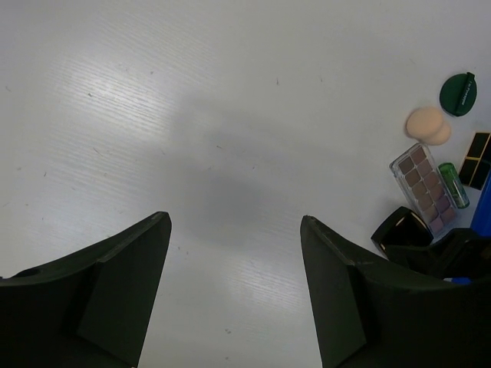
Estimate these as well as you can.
The gripper's remaining advance to be level with the green tube is 7.3 inches.
The approach depth from the fingertips to the brownish palette at (415,170) is about 7.2 inches.
Relative to the jaws, the side-to-side position of the brownish palette at (415,170) is 8.8 inches right.
The gripper's remaining advance to be level with the dark green round compact is 9.9 inches.
